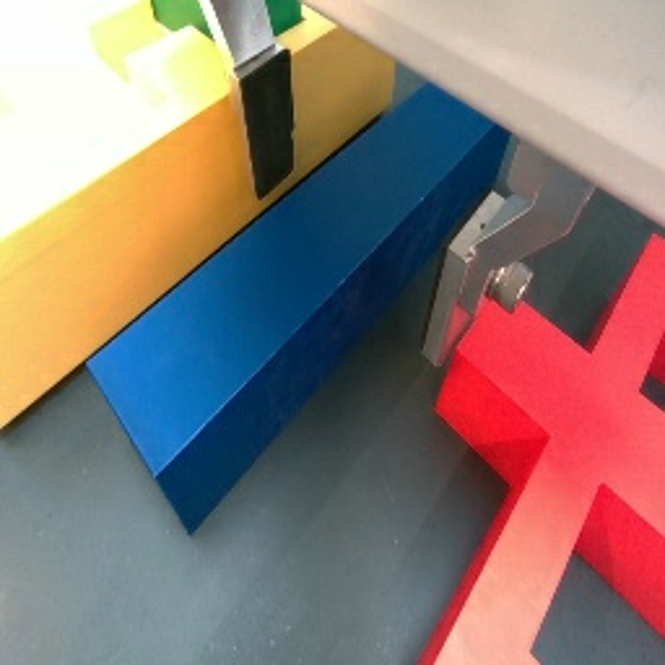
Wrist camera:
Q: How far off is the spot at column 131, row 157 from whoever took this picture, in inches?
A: 5.3 inches
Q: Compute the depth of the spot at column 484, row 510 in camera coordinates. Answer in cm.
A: 13.6 centimeters
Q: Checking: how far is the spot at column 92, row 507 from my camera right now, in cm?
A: 13.3 centimeters
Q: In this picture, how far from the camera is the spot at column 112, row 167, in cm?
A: 13.2 centimeters
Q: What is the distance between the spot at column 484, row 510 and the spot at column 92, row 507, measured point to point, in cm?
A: 13.1 centimeters
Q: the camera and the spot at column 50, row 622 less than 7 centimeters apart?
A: No
